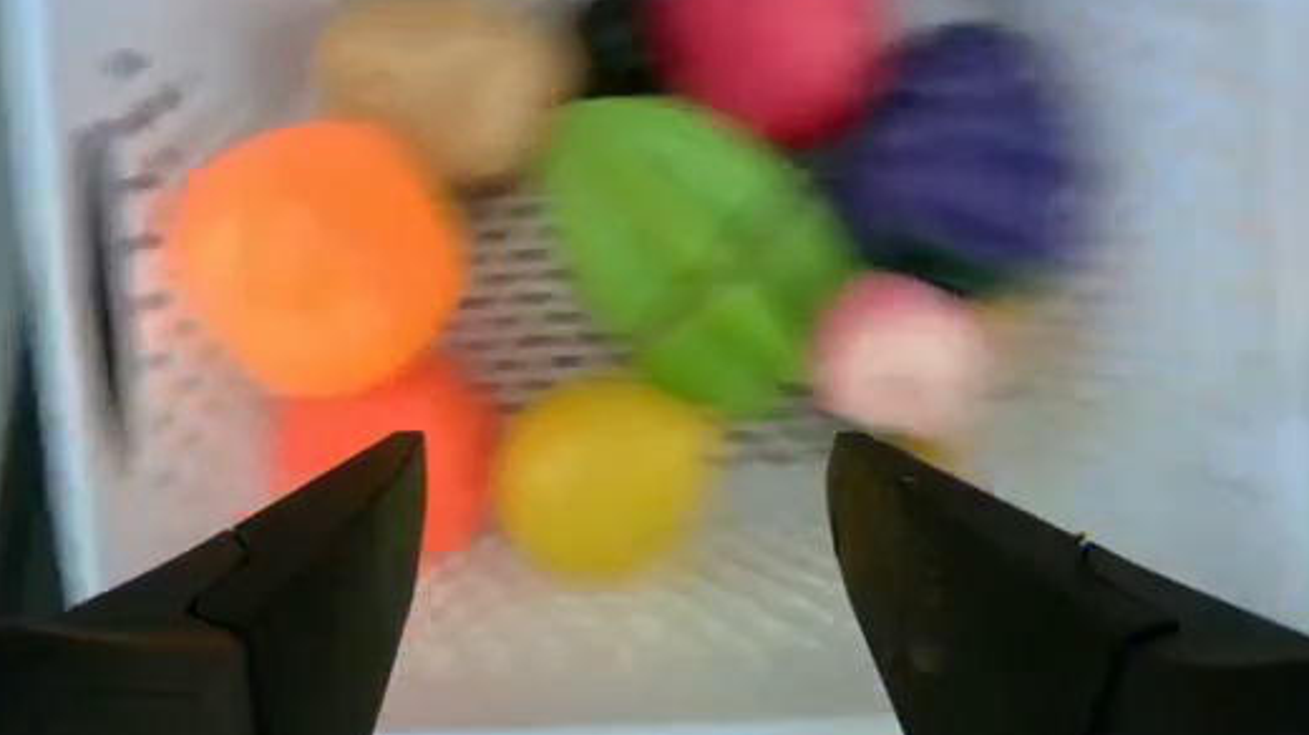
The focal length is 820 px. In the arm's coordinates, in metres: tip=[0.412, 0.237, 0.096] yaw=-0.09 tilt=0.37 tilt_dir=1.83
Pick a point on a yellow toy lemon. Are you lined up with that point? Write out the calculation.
Yellow toy lemon: pixel (610, 454)
Spot straight below the gripper: (645, 425)
Error right in the image ≈ -0.007 m
Error up in the image ≈ -0.006 m
Image right, in the arm's axes = (cos(yaw), sin(yaw)) = (cos(-0.09), sin(-0.09)) = (0.996, -0.090)
Image up, in the arm's axes = (-sin(yaw), cos(yaw)) = (0.090, 0.996)
Move = error right × image right + error up × image up = -0.007 × (0.996, -0.090) + (-0.006) × (0.090, 0.996) = (-0.008, -0.005) m
New position = tip + move = (0.412, 0.237) + (-0.008, -0.005) = (0.404, 0.232) m
Length of the move = √((-0.008)² + (-0.005)²) = 0.009 m
Lined up (within 0.02 m)? 0.009 < 0.02, so yes
